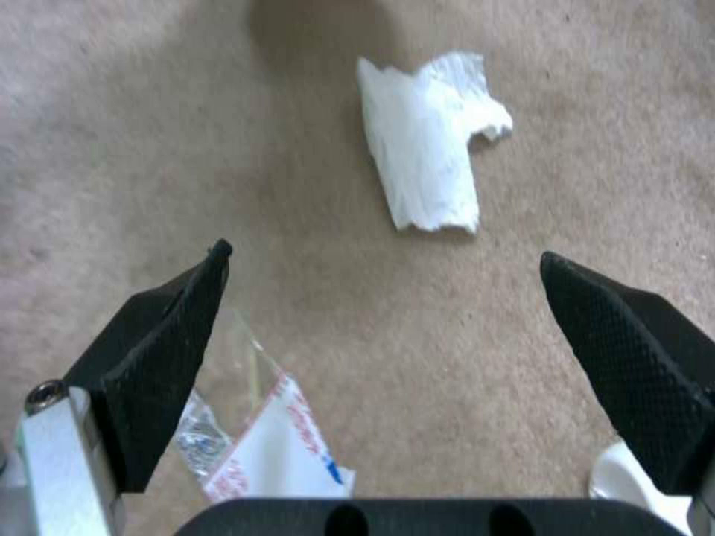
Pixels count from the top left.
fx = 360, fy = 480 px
Which object lies further away from the lens, the spot at pixel (x=474, y=290) or the spot at pixel (x=264, y=95)?
the spot at pixel (x=264, y=95)

what is distance between the spot at pixel (x=474, y=290) and the spot at pixel (x=46, y=309)
roughly 26.6 cm

In this picture, how far from the camera is the spot at pixel (x=341, y=409)?
roughly 20.5 cm

